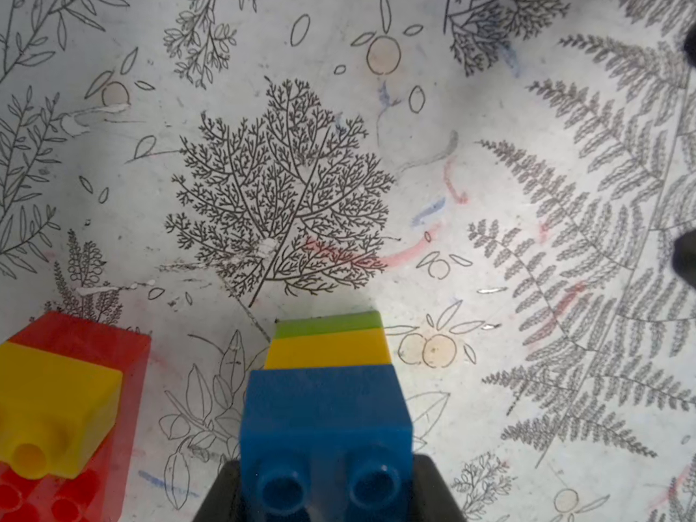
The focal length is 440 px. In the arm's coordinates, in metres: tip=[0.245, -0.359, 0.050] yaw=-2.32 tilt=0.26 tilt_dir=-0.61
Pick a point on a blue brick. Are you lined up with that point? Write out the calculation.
Blue brick: at (328, 427)
Spot straight below the gripper: (322, 476)
Gap right in the picture ≈ 0.001 m
Gap up in the picture ≈ 0.020 m
Picture right, in the arm's axes = (cos(yaw), sin(yaw)) = (cos(-2.32), sin(-2.32)) = (-0.681, -0.732)
Picture up, in the arm's axes = (-sin(yaw), cos(yaw)) = (0.732, -0.681)
Move = gap right × picture right + gap up × picture up = 0.001 × (-0.681, -0.732) + 0.020 × (0.732, -0.681) = (0.014, -0.014) m
Goal = tip + move = (0.245, -0.359) + (0.014, -0.014) = (0.259, -0.373) m
Length of the move = √(0.014² + (-0.014)²) = 0.01980 m
Lined up (within 0.02 m)? 0.01980 < 0.02, so yes
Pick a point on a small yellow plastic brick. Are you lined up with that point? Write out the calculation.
Small yellow plastic brick: at (29, 405)
Spot straight below the gripper: (322, 476)
Gap right in the picture ≈ -0.064 m
Gap up in the picture ≈ 0.014 m
Picture right, in the arm's axes = (cos(yaw), sin(yaw)) = (cos(-2.32), sin(-2.32)) = (-0.681, -0.732)
Picture up, in the arm's axes = (-sin(yaw), cos(yaw)) = (0.732, -0.681)
Move = gap right × picture right + gap up × picture up = -0.064 × (-0.681, -0.732) + 0.014 × (0.732, -0.681) = (0.054, 0.037) m
Goal = tip + move = (0.245, -0.359) + (0.054, 0.037) = (0.299, -0.322) m
Length of the move = √(0.054² + 0.037²) = 0.065 m
Lined up (within 0.02 m)? 0.065 ≥ 0.02, so no
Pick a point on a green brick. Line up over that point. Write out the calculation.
Green brick: at (354, 321)
Spot straight below the gripper: (322, 476)
Gap right in the picture ≈ 0.008 m
Gap up in the picture ≈ 0.018 m
Picture right, in the arm's axes = (cos(yaw), sin(yaw)) = (cos(-2.32), sin(-2.32)) = (-0.681, -0.732)
Picture up, in the arm's axes = (-sin(yaw), cos(yaw)) = (0.732, -0.681)
Move = gap right × picture right + gap up × picture up = 0.008 × (-0.681, -0.732) + 0.018 × (0.732, -0.681) = (0.008, -0.018) m
Goal = tip + move = (0.245, -0.359) + (0.008, -0.018) = (0.253, -0.377) m
Length of the move = √(0.008² + (-0.018)²) = 0.01970 m
Lined up to begin with (within 0.02 m)? 0.01970 < 0.02, so yes
